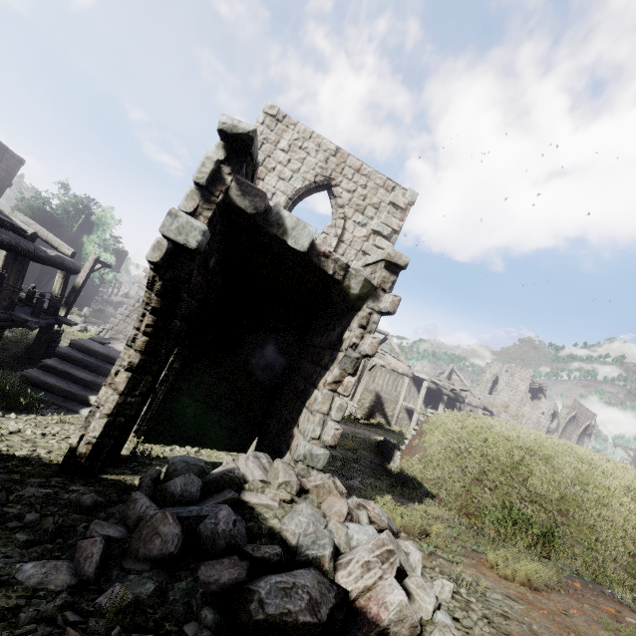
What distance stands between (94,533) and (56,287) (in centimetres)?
1312

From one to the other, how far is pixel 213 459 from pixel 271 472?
3893 mm

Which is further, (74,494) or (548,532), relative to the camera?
(548,532)

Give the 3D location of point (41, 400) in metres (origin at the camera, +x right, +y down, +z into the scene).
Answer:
(-7.52, 2.23, 8.69)

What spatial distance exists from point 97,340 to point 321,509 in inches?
453

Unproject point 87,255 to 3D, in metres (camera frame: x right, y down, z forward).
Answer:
(-19.99, -5.41, 27.67)

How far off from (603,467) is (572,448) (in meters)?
1.77

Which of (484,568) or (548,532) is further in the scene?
(548,532)

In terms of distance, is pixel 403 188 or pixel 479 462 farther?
pixel 403 188

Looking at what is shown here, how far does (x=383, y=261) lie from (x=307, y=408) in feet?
10.4

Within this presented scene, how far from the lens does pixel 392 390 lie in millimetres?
27123

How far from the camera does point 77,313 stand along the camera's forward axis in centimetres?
3533

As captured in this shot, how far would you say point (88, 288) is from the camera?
1641 inches

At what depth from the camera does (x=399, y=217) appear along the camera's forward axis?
11426mm

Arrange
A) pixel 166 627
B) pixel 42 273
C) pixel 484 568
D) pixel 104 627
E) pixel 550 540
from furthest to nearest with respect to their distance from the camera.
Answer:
1. pixel 42 273
2. pixel 550 540
3. pixel 484 568
4. pixel 166 627
5. pixel 104 627

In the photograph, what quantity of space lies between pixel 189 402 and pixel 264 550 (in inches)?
297

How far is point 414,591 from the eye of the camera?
10.8ft

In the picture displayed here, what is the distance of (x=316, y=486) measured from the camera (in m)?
4.68

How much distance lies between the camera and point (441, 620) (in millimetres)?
3172

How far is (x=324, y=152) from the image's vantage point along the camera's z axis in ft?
35.6

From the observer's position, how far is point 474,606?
142 inches

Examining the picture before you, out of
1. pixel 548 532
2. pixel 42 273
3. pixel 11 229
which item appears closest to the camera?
pixel 548 532

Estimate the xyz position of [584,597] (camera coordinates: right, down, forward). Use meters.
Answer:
(4.09, 4.28, 4.89)
